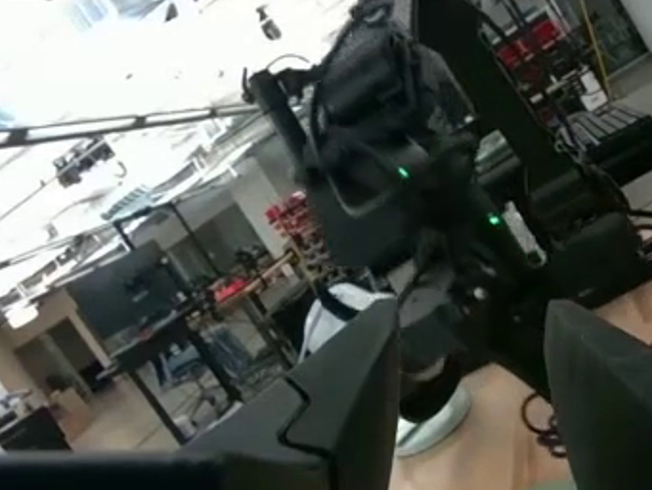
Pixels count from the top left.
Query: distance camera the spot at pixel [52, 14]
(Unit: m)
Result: 3.67 meters
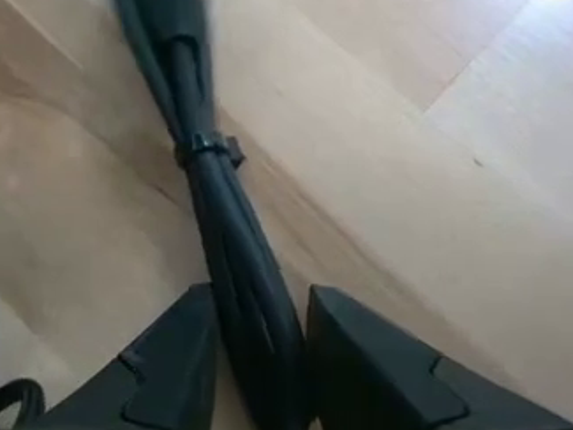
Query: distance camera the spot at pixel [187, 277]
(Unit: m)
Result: 0.11 meters
